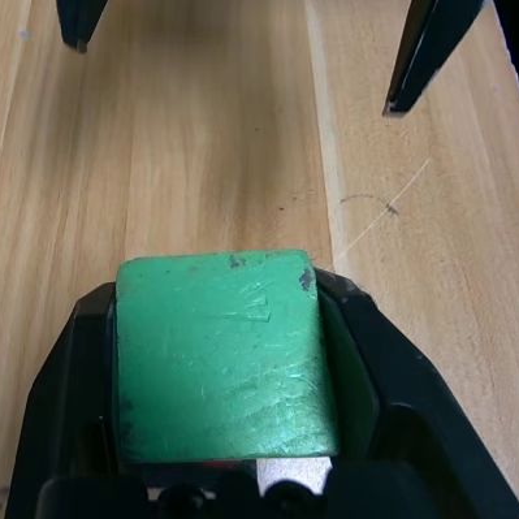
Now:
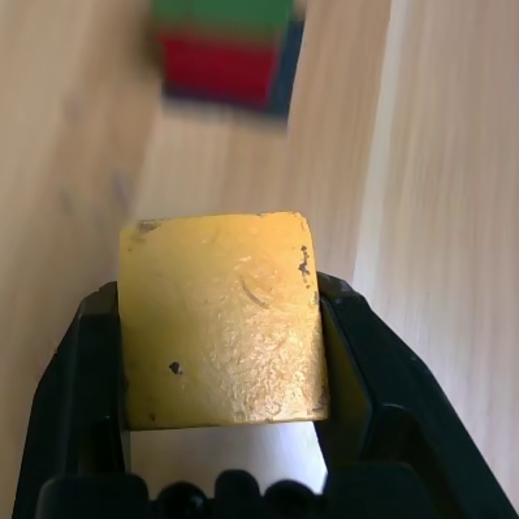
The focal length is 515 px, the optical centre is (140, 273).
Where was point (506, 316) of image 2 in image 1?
out of view
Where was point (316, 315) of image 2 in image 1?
moved
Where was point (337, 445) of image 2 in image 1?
on the gripper
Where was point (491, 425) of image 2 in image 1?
out of view
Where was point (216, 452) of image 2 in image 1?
out of view
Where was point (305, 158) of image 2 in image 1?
hidden
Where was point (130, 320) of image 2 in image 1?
moved
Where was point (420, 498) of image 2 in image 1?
on the gripper
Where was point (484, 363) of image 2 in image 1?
out of view
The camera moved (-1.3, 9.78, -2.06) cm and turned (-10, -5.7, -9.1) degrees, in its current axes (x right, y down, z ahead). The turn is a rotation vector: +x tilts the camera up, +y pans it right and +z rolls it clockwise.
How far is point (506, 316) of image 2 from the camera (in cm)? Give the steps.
In image 1: out of view, so can't triangulate
Depth ≈ 17.3 cm
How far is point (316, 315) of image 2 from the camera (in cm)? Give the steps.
In image 1: it moved, so can't triangulate
Depth ≈ 10.3 cm
